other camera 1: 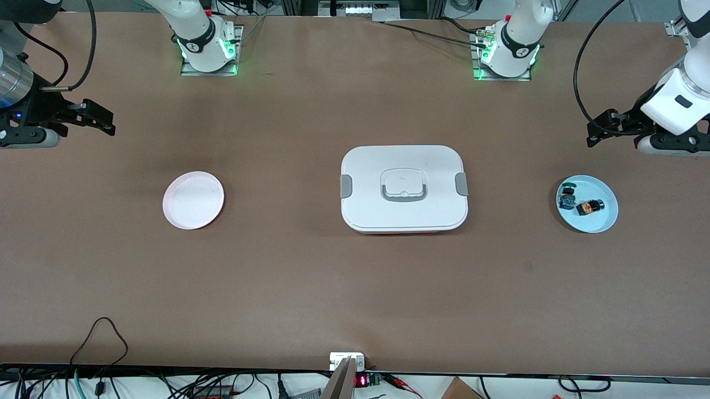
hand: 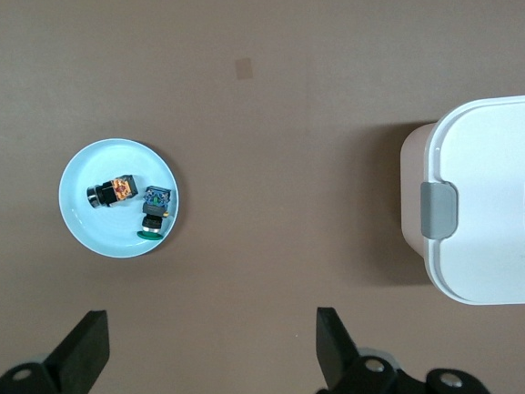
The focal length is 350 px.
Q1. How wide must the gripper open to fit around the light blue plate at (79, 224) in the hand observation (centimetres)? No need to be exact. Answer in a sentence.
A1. For the light blue plate at (79, 224) in the hand observation, the width is 18 centimeters.

